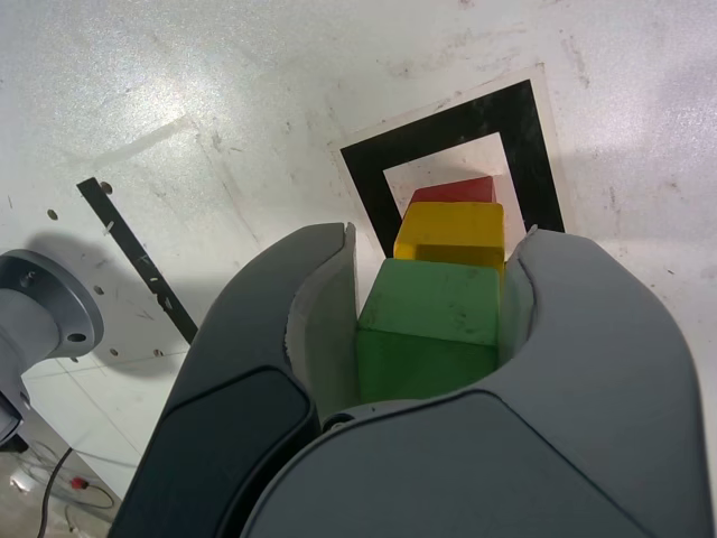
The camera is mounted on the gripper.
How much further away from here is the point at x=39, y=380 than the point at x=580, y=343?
38.6cm

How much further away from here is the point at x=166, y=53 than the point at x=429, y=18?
4.1cm

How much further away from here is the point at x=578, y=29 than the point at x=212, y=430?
11.4cm

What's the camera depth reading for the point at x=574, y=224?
22.0cm

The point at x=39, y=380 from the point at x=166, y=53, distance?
39.3cm

